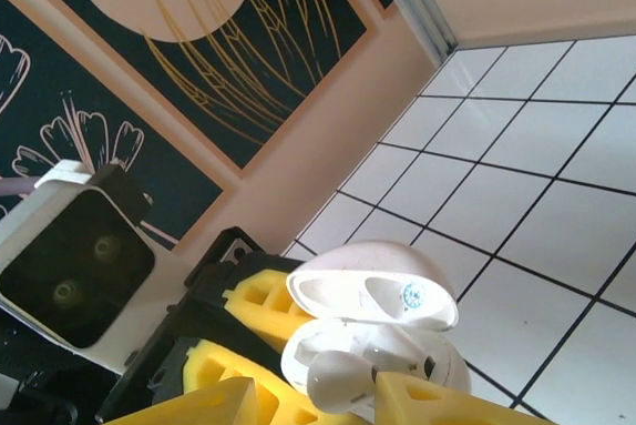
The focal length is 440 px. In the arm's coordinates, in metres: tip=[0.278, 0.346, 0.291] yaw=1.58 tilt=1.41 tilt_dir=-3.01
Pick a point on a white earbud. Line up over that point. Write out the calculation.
White earbud: at (340, 377)
Spot straight below the gripper: (325, 405)
Error right in the picture ≈ 0.004 m
Error up in the picture ≈ 0.006 m
Picture right, in the arm's axes = (cos(yaw), sin(yaw)) = (cos(1.58), sin(1.58)) = (-0.009, 1.000)
Picture up, in the arm's axes = (-sin(yaw), cos(yaw)) = (-1.000, -0.009)
Move = error right × picture right + error up × picture up = 0.004 × (-0.009, 1.000) + 0.006 × (-1.000, -0.009) = (-0.006, 0.004) m
Target = tip + move = (0.278, 0.346) + (-0.006, 0.004) = (0.272, 0.350) m
Distance to move = √((-0.006)² + 0.004²) = 0.007 m
Lined up already (within 0.02 m)? 0.007 < 0.02, so yes
